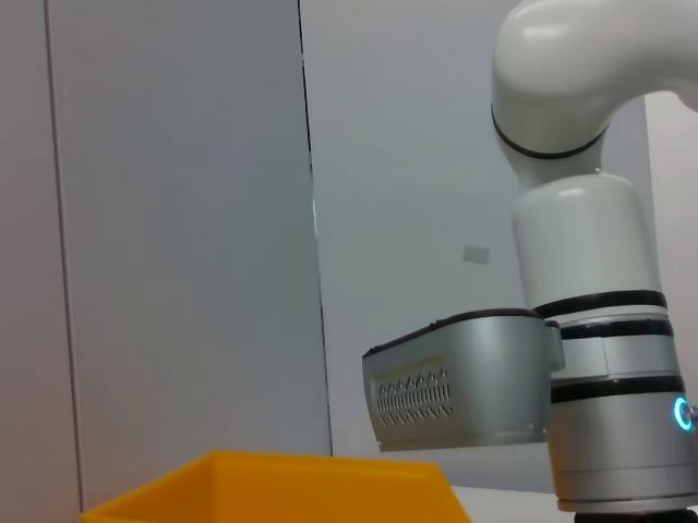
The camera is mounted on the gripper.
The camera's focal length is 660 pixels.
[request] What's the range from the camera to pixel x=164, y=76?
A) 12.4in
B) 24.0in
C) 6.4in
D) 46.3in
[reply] B) 24.0in
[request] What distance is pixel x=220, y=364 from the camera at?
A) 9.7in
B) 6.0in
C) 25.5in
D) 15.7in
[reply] C) 25.5in
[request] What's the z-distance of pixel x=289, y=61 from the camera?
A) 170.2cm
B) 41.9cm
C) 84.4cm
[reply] C) 84.4cm
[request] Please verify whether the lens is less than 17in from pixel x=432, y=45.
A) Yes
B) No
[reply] B) No
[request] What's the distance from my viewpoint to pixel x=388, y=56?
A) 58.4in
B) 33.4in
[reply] B) 33.4in
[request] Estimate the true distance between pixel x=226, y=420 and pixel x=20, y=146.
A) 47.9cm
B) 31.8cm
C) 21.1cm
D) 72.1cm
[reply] B) 31.8cm
